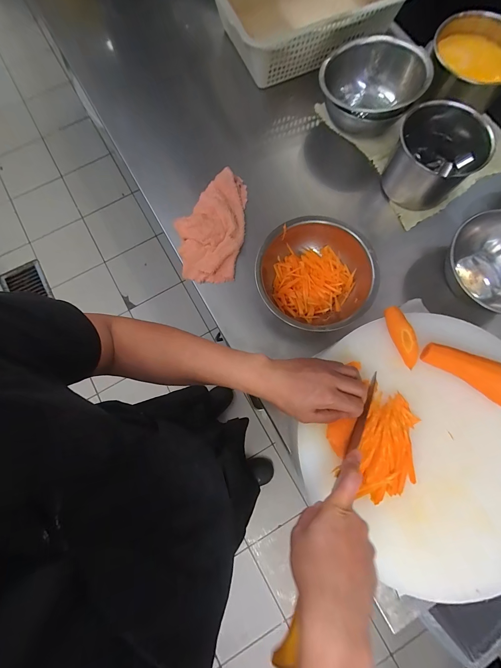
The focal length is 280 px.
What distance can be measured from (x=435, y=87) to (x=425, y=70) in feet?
0.301

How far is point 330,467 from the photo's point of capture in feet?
1.213

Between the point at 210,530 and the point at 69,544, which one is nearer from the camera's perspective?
the point at 69,544

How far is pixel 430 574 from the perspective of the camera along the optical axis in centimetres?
34.8

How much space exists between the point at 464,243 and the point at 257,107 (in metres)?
0.573

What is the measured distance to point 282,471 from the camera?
125.3 centimetres

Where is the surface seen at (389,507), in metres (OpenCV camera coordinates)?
(0.188, 0.235, 0.380)

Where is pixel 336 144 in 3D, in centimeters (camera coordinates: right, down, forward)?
(19.6, -43.2, 63.9)

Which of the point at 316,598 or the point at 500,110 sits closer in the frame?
the point at 316,598

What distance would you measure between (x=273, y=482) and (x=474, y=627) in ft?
2.367

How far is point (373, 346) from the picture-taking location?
0.411 m

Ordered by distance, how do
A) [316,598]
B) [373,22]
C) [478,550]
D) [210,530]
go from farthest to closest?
1. [373,22]
2. [478,550]
3. [210,530]
4. [316,598]

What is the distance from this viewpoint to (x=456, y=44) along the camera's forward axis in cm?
57.5

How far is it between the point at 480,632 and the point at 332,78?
1337 millimetres

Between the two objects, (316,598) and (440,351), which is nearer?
(316,598)

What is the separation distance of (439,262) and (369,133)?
1.022 ft

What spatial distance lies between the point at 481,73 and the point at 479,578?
915 millimetres

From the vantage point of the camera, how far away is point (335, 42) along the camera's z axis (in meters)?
0.602

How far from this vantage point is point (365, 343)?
0.412m

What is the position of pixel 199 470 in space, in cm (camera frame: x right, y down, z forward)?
(-6.1, 16.4, 33.8)

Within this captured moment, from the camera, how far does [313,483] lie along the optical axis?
366 millimetres

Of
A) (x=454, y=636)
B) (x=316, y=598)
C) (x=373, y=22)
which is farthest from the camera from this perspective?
(x=454, y=636)

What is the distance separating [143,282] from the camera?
1.631m
